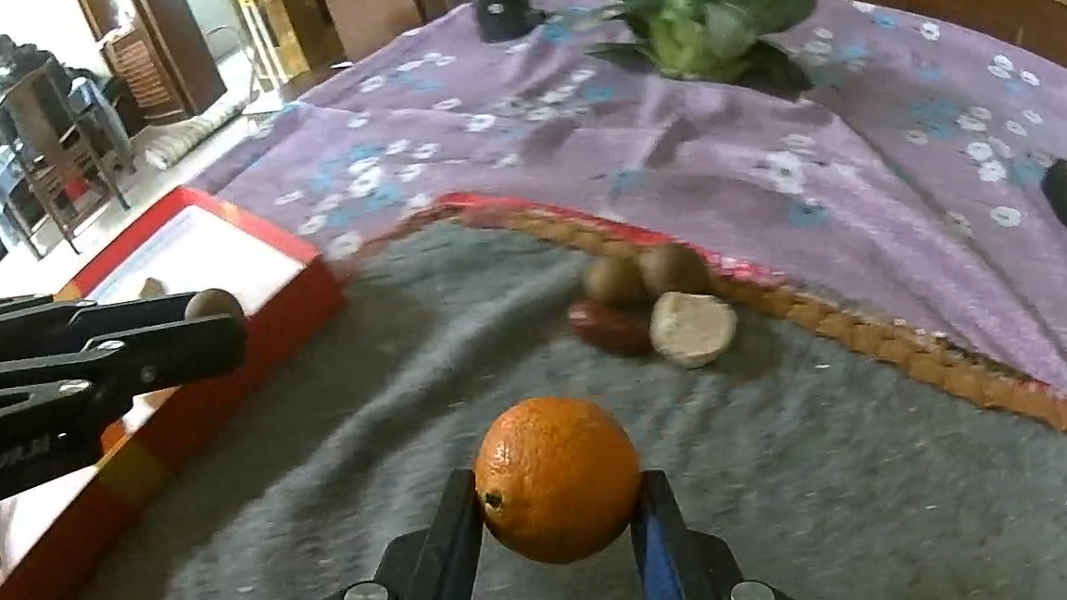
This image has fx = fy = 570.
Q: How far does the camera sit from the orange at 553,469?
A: 10.4 centimetres.
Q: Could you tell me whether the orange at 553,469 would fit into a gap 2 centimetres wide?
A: No.
